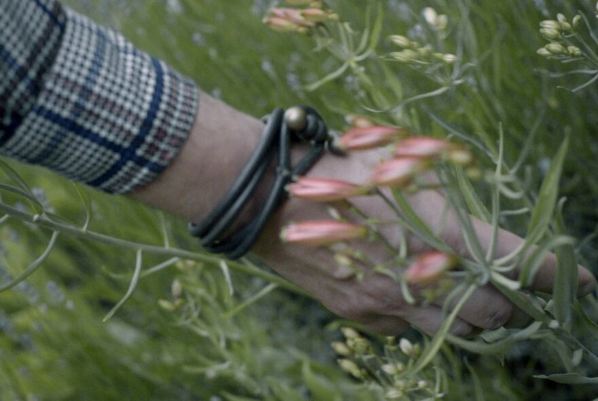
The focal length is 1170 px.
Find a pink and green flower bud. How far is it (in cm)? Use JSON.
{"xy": [322, 232], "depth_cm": 48.6}
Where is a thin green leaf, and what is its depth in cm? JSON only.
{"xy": [565, 278], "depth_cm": 51.3}
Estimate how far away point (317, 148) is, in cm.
61.4
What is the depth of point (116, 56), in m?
0.610
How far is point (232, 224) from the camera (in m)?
0.609
